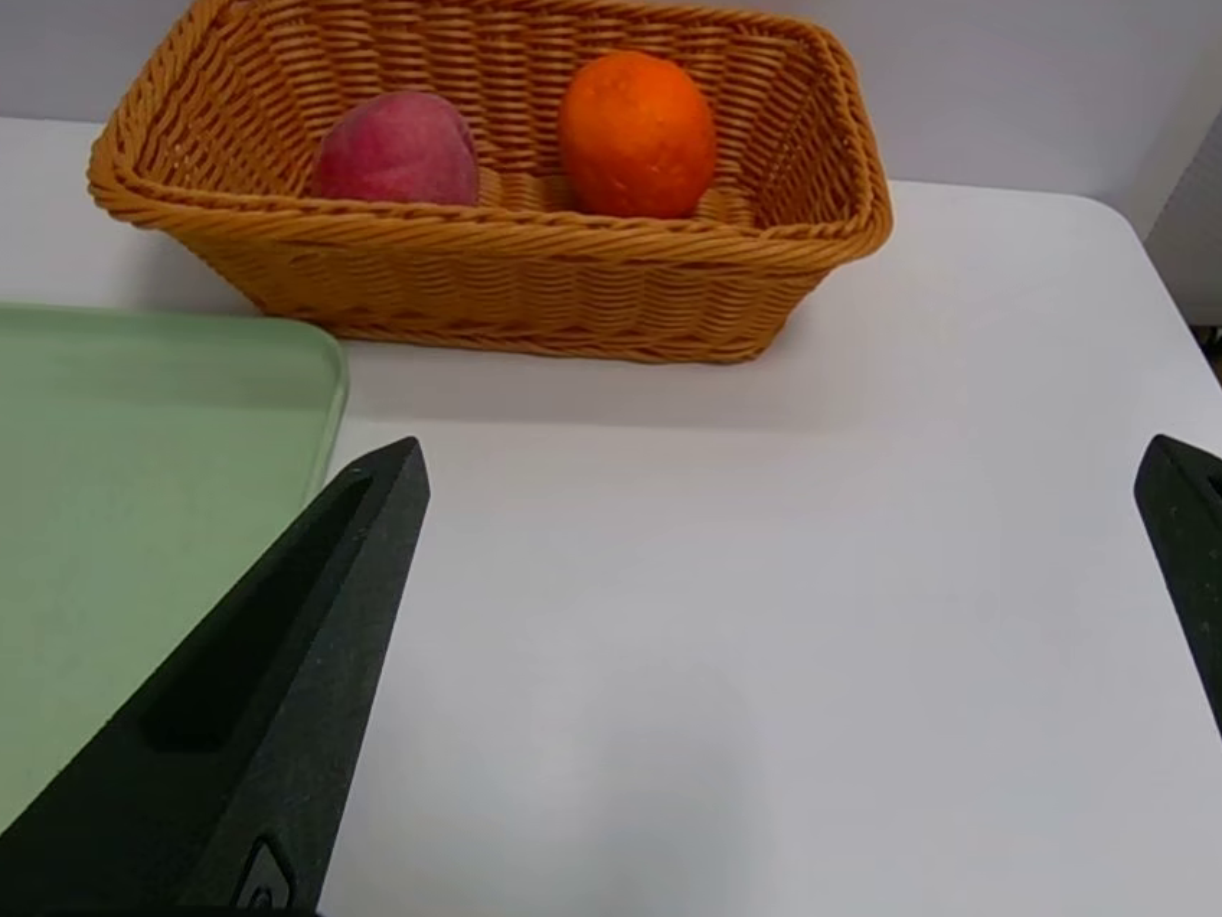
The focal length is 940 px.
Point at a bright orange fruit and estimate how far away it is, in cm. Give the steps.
Pixel: (636, 110)
Endpoints: (559, 134), (715, 134)
Apparent size = 715 - 559 = 156 px
Actual size ≈ 6.9 cm
Distance from the camera = focal length · actual size / apparent size = 940 · 6.9 / 156 = 41.6 cm
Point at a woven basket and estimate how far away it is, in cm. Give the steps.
Pixel: (513, 273)
Endpoints: (98, 138), (888, 201)
Apparent size = √((888 - 98)² + (201 - 138)²) = 793 px
Actual size ≈ 29.4 cm
Distance from the camera = focal length · actual size / apparent size = 940 · 29.4 / 793 = 34.8 cm
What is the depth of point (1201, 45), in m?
0.50
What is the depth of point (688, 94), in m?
0.41
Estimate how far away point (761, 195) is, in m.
0.48
